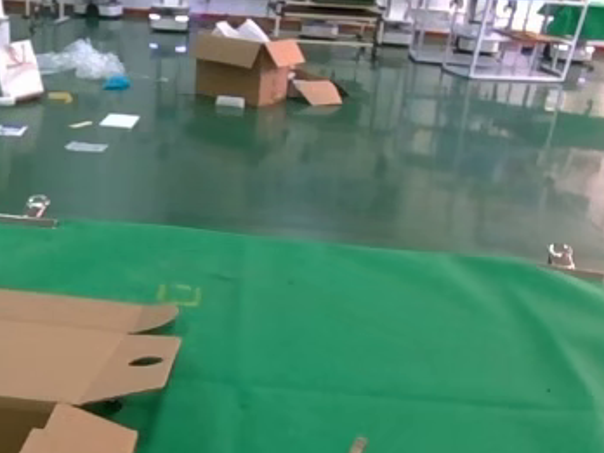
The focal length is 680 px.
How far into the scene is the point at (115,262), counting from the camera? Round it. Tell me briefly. About 0.7 metres.
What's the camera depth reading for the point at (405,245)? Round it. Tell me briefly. Estimated at 2.7 metres.
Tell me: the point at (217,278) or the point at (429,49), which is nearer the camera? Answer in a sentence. The point at (217,278) sits closer.
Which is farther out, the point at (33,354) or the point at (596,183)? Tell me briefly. Probably the point at (596,183).
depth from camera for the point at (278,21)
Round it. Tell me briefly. 5.6 metres.
